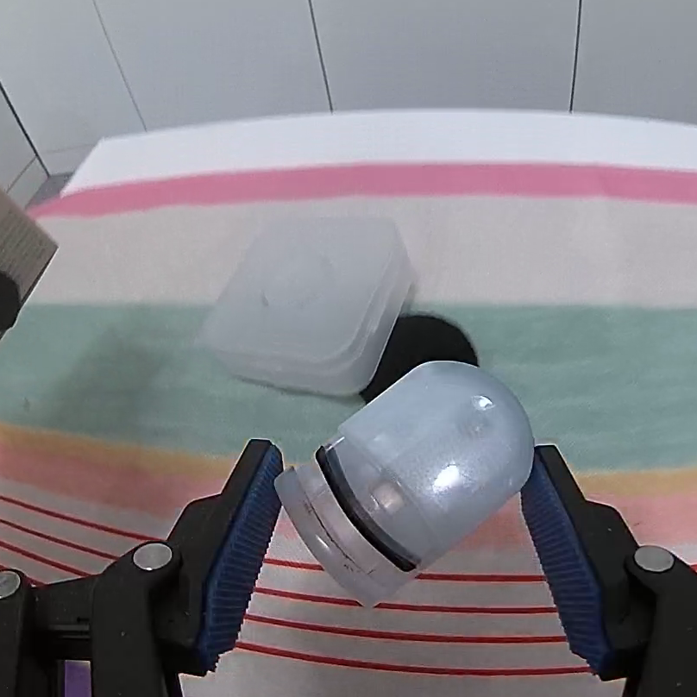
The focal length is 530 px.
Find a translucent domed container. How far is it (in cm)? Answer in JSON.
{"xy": [417, 482], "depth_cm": 10.3}
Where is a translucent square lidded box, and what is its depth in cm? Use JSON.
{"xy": [313, 305], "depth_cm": 22.1}
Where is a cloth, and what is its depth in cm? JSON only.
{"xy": [654, 379], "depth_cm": 21.9}
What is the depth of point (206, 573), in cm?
7.4
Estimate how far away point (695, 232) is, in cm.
27.0
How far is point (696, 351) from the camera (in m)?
0.23
